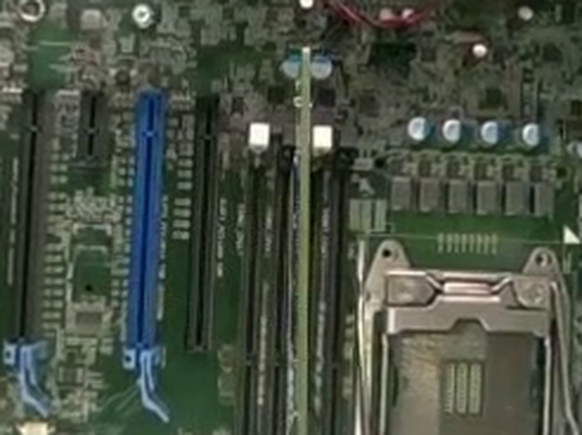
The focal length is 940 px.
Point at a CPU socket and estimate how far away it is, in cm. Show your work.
Location: (462, 379)
Opposite edges: (358, 384), (569, 390)
Size in the image = √((569 - 358)² + (390 - 384)²) = 211 px
Physical size ≈ 7.6 cm
Distance = focal length · physical size / size in the image = 940 · 7.6 / 211 = 33.9 cm
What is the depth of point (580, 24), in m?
0.344
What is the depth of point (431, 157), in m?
0.339
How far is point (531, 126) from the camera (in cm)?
33.3
